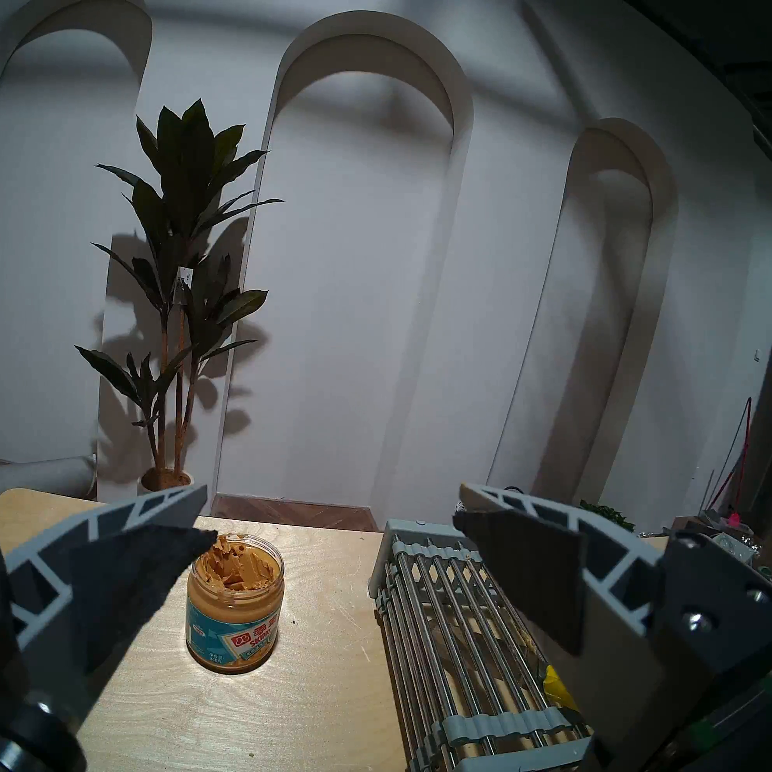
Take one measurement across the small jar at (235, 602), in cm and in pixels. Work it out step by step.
Real size ≈ 6.9 cm
Opposite edges: (187, 596), (280, 609)
Size in the image = sqrt((280 - 187)^2 + (609 - 596)^2) = 94 px
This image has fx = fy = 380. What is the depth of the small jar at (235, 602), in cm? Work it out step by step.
Depth = focal length * real size / size in the image = 380 * 6.9 / 94 = 27.9 cm
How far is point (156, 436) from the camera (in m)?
1.48
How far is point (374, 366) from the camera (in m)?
1.79
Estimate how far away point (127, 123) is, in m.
1.36
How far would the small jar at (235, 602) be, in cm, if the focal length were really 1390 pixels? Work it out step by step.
Depth = focal length * real size / size in the image = 1390 * 6.9 / 94 = 102.0 cm
